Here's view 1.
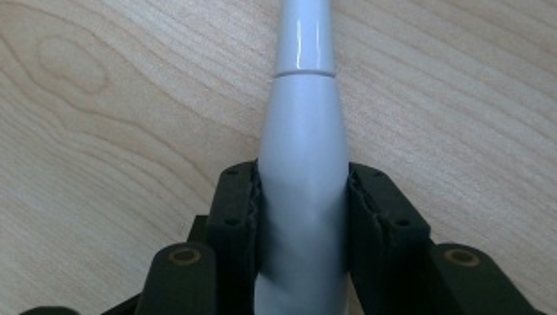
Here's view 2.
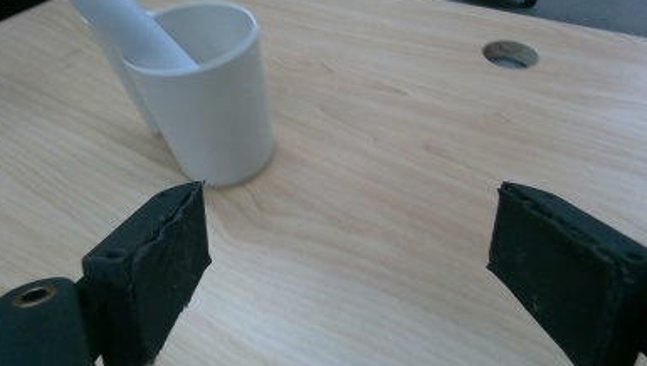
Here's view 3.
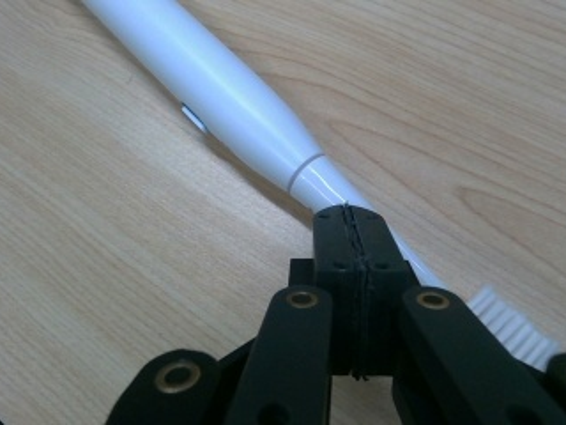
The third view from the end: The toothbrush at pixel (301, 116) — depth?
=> 86 millimeters
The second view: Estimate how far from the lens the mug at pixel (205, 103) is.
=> 198 millimeters
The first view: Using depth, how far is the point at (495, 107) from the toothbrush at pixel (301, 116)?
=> 63 millimeters
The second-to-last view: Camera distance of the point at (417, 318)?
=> 192 millimeters
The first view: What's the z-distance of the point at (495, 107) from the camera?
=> 112 millimeters
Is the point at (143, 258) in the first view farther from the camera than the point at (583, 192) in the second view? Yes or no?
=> no
